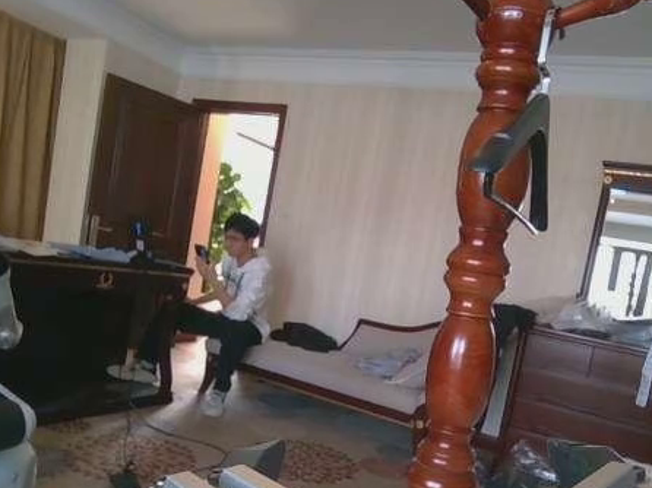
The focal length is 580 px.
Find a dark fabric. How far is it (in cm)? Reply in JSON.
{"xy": [304, 336], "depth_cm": 405.9}
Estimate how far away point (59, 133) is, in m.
4.22
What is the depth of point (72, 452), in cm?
249.0
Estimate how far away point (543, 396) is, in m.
3.16
